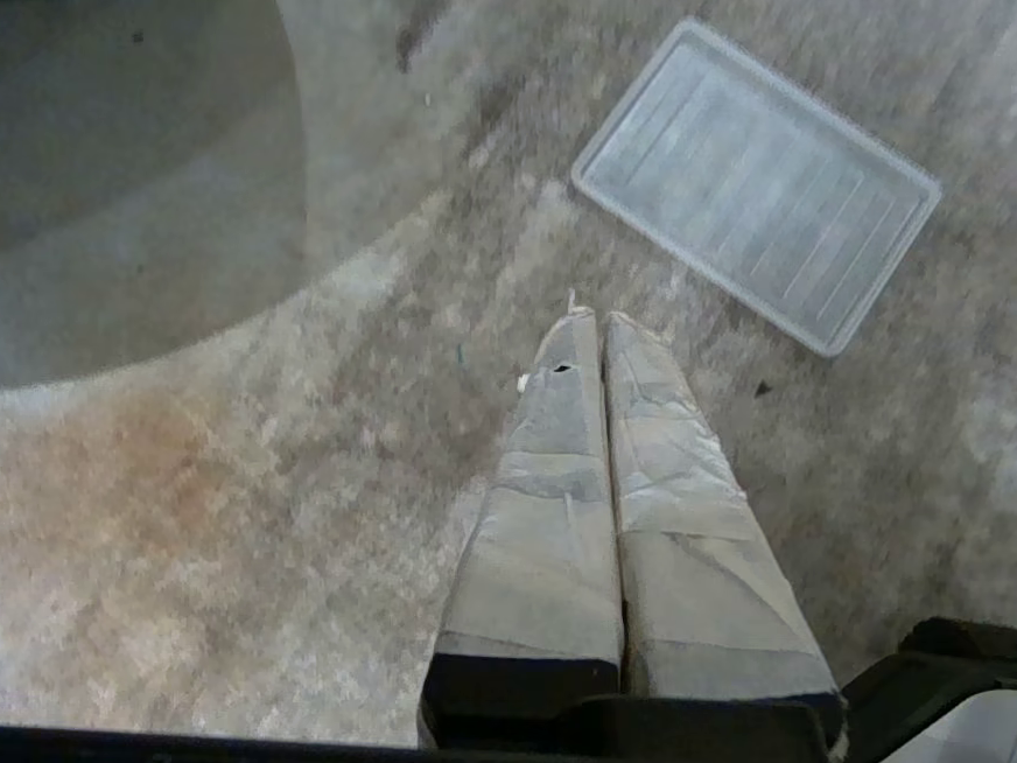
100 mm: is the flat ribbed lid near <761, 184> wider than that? Yep
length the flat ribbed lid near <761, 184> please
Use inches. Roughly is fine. 11 in
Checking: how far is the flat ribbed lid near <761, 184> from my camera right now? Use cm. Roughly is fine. 64 cm
